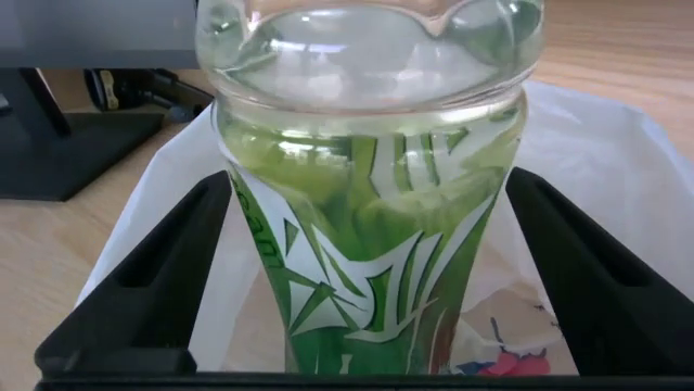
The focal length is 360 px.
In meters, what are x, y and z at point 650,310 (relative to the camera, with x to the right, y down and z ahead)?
(0.060, 0.023, 0.068)

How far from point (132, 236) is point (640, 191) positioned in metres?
0.173

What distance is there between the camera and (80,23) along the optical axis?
11.92 inches

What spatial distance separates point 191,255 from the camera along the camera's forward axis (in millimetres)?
89

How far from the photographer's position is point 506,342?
0.603ft

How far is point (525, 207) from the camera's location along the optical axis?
0.355 feet

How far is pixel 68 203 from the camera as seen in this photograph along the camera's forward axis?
325mm

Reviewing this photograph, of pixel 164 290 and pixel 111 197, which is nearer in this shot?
pixel 164 290

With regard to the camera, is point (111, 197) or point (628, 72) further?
point (111, 197)

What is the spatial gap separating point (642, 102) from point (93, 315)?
380 millimetres

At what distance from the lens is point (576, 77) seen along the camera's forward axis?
0.298 meters

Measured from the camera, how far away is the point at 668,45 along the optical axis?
0.861ft

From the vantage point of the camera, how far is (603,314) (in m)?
0.075

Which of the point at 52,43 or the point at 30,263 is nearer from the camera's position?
the point at 30,263

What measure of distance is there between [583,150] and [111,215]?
34.2 centimetres

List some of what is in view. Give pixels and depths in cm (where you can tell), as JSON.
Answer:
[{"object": "bottle", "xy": [373, 217]}, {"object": "bag", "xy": [141, 206], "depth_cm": 12.6}]

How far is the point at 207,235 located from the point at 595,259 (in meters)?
0.099

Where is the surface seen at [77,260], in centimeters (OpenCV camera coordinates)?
(-20.1, 5.0, 26.4)
